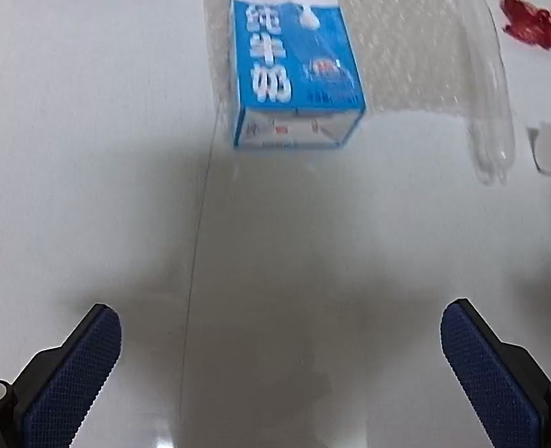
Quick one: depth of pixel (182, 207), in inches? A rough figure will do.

8 in.

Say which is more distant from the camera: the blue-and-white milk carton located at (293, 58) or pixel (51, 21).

Pixel (51, 21).

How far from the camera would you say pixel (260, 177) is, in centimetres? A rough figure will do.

23 cm.

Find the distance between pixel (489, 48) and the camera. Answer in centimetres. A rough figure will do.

30 cm.

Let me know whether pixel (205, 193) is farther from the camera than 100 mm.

Yes.

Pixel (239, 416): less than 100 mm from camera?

No.

